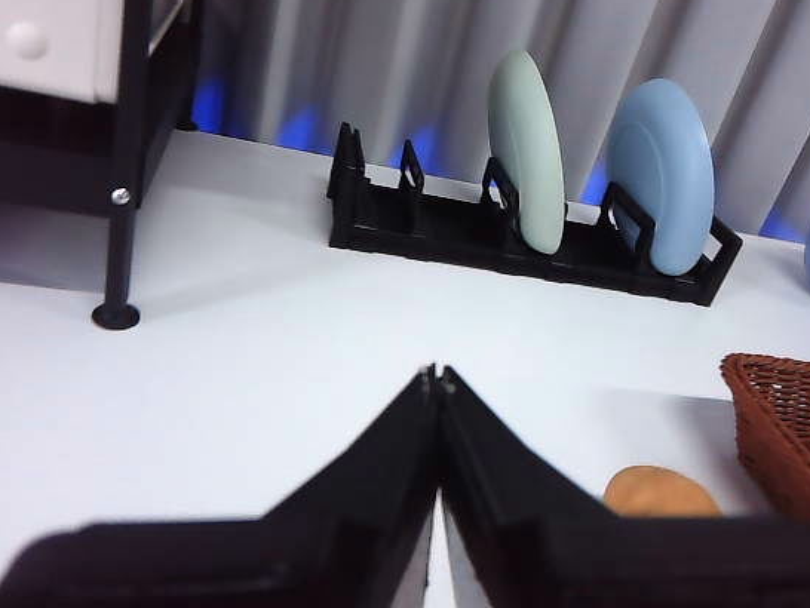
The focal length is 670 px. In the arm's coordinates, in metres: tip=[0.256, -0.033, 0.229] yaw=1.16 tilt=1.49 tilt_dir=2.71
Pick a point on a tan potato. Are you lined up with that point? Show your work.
Tan potato: at (641, 490)
Spot straight below the gripper: below the image
Offset right in the image ≈ 0.152 m
Offset up in the image ≈ 0.159 m
Image right, in the arm's axes = (cos(yaw), sin(yaw)) = (cos(1.16), sin(1.16)) = (0.399, 0.917)
Image up, in the arm's axes = (-sin(yaw), cos(yaw)) = (-0.917, 0.399)
Move = offset right · image right + offset up · image up = 0.152 · (0.399, 0.917) + 0.159 · (-0.917, 0.399) = (-0.085, 0.203) m
New position = tip + move = (0.256, -0.033) + (-0.085, 0.203) = (0.171, 0.170) m
Distance to move = √((-0.085)² + 0.203²) = 0.220 m
Lined up (within 0.02 m)? 0.220 ≥ 0.02, so no
